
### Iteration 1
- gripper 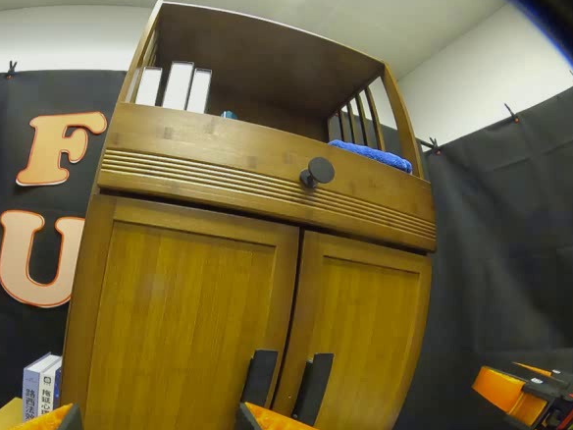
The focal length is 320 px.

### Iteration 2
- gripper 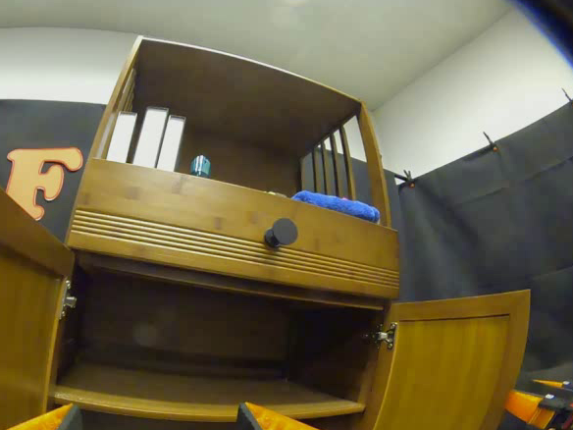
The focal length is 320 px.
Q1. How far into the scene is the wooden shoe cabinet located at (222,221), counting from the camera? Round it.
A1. ~41 centimetres

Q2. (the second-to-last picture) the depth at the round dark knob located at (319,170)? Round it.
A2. ~40 centimetres

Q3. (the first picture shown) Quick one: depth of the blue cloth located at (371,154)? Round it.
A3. ~54 centimetres

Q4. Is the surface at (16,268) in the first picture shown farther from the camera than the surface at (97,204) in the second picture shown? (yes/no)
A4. yes

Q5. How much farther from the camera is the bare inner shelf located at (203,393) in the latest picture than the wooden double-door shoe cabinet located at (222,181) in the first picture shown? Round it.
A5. 6 centimetres

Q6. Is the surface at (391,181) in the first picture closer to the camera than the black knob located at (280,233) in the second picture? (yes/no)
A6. no

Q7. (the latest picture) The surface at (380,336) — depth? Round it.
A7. ~48 centimetres

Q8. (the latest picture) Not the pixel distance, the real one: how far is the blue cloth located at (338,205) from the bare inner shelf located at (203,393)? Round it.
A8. ~42 centimetres

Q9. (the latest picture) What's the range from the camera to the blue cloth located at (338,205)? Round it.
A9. ~53 centimetres

